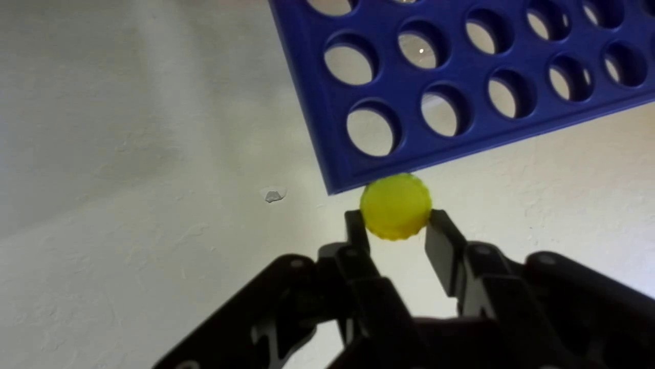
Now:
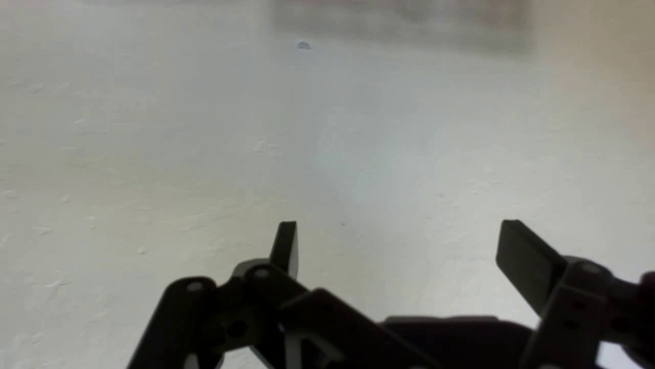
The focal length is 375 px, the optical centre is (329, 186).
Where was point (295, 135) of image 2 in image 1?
hidden
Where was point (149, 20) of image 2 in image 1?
[66, 240]
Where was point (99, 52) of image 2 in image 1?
[12, 316]
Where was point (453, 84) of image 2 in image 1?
[442, 180]
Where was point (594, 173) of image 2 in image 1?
[581, 222]
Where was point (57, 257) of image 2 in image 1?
out of view
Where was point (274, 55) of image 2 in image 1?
[247, 222]
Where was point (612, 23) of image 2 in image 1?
hidden
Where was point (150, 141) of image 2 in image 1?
out of view
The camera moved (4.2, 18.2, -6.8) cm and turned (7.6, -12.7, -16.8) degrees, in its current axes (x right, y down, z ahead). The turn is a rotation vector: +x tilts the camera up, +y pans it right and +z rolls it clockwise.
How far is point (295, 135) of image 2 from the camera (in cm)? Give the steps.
In image 1: hidden, so can't triangulate
Estimated depth ≈ 34.5 cm
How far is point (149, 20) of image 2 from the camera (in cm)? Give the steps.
In image 1: (66, 240)
Lens distortion: small
Without the rotation = (66, 240) rotated by (-7.6, 12.7, 16.8) degrees = (161, 222)
Disparity in y = 222 - 20 = 202 px
Pixels from centre = 222 - 186 = 36 px
Depth = (focal length · move down - pixels from centre · move ahead) / disparity = (375 · 18.2 - 36 · (-6.8)) / 202 = (6825 - (-244.8)) / 202 = 7069.8 / 202 = 35.0 cm
